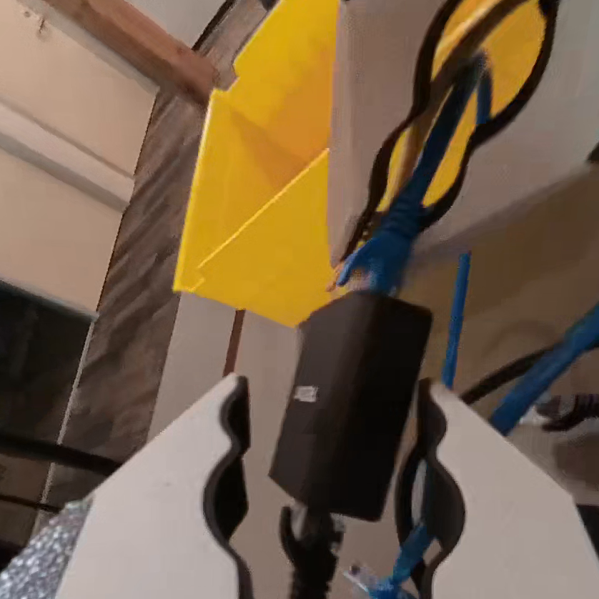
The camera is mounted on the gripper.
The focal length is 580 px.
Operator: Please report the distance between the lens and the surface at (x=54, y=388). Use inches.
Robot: 155.3 in, roughly.
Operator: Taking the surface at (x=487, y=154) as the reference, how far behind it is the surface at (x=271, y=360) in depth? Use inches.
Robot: 14.0 in farther.
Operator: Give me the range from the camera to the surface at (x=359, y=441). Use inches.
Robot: Approximately 5.1 in.
